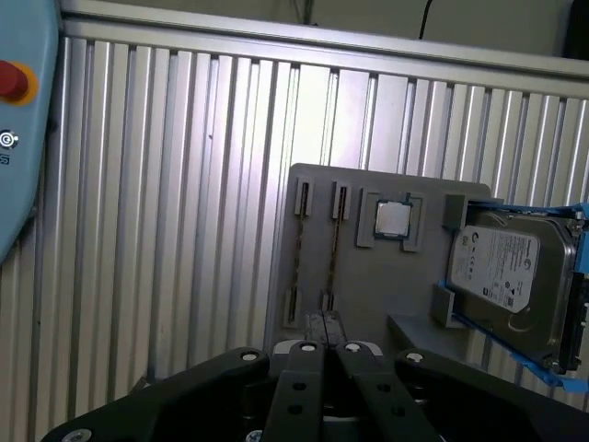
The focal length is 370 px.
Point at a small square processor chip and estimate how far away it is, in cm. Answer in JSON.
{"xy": [392, 218], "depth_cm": 35.1}
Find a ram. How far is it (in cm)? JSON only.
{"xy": [336, 247], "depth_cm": 35.9}
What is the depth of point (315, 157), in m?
0.36
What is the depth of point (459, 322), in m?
0.34
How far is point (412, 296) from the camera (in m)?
0.37
